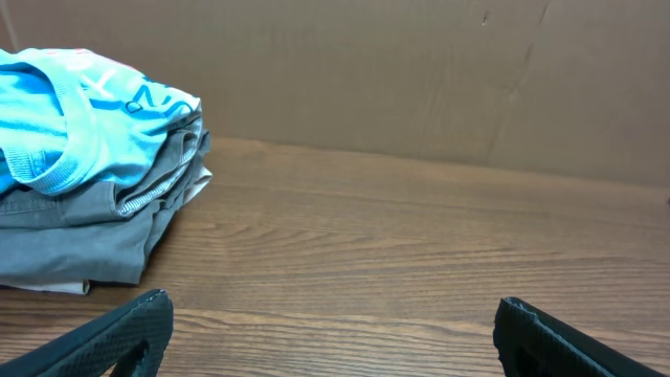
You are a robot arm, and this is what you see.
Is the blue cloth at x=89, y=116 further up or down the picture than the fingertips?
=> up
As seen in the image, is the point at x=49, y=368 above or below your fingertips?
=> below
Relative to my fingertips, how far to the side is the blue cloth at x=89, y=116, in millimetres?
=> left by 209
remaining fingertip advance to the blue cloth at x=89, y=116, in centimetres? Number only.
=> 21.3
